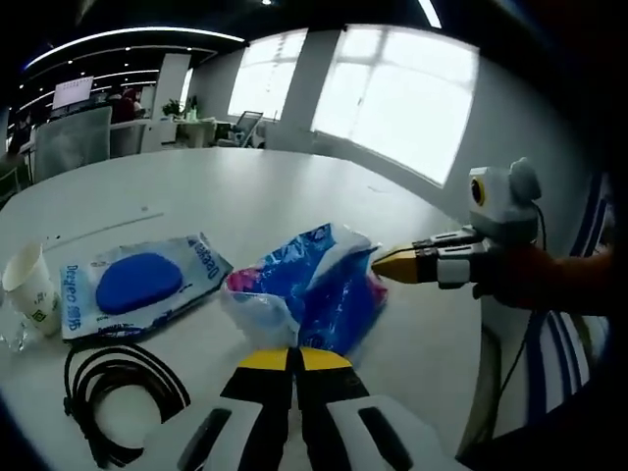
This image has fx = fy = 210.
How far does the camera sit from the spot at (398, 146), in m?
1.815 m

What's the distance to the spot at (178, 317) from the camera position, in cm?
18.4 cm

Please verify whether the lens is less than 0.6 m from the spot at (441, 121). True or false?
false

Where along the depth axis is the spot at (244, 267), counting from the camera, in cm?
26.9 cm

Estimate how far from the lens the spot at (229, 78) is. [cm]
302.4 cm

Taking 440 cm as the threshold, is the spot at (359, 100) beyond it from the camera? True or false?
false

